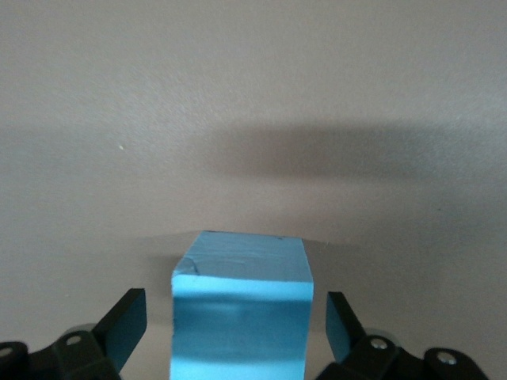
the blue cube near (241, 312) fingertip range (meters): 0.04
